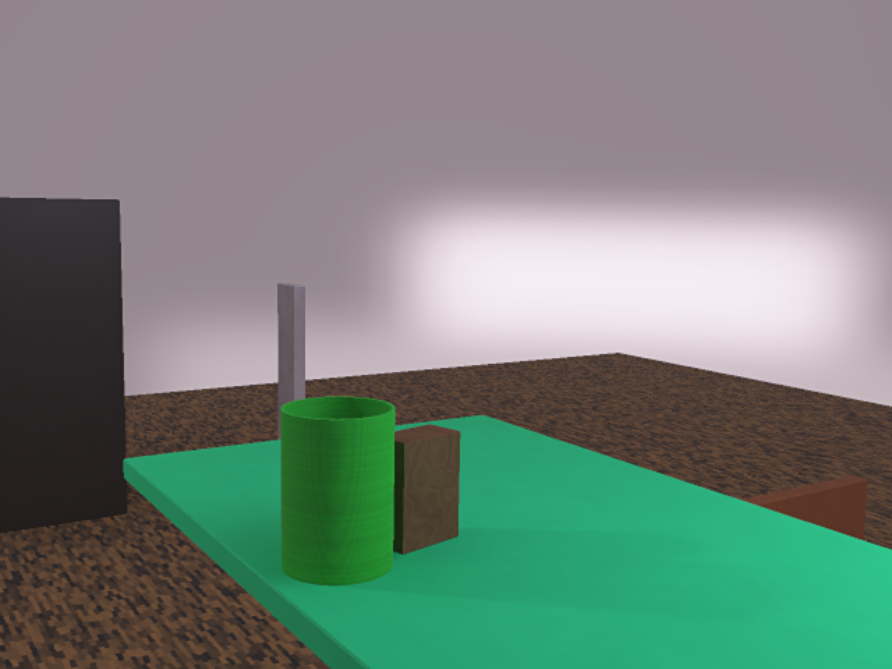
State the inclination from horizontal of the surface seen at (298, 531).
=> 90°
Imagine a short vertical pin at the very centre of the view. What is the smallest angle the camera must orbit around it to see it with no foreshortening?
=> 8°
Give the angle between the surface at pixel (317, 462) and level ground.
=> 90°
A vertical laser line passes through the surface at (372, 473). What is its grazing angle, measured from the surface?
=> 0°
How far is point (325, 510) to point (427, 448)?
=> 146 mm
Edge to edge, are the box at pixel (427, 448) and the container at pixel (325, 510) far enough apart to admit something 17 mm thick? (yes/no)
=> no
